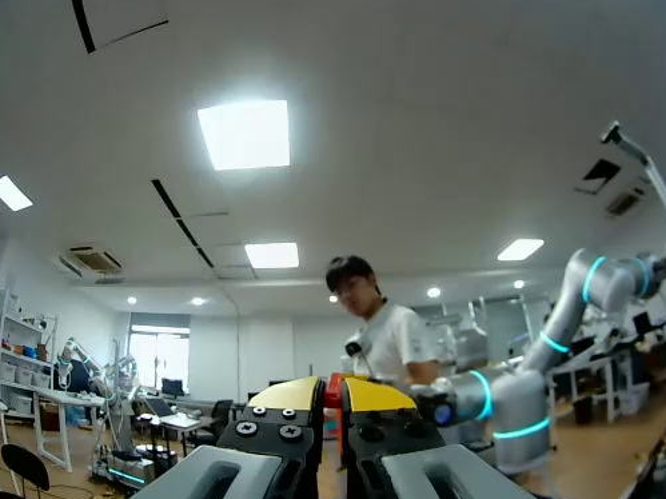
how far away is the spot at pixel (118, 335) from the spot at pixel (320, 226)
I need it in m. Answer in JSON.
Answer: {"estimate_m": 5.06}
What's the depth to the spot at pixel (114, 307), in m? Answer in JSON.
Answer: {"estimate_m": 4.47}
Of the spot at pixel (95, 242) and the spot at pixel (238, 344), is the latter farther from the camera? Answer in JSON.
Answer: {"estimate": true}
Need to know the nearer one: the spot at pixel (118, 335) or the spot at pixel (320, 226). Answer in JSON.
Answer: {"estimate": "spot at pixel (320, 226)"}
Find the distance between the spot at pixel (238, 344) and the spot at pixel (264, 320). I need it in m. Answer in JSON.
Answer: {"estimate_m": 0.66}
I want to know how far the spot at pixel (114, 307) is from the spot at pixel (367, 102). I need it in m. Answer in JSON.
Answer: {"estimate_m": 5.93}
